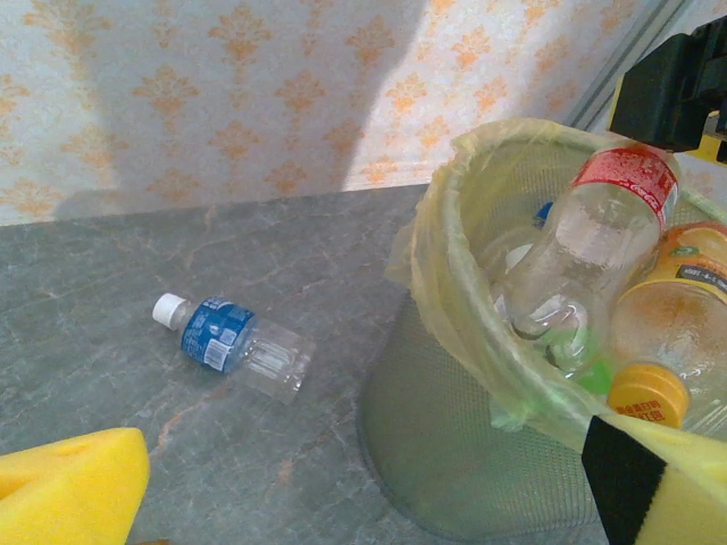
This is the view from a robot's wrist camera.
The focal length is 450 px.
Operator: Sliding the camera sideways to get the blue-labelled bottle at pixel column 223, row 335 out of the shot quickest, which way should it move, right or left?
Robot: right
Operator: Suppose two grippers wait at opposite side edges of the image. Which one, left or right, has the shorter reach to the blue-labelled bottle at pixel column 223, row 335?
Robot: left
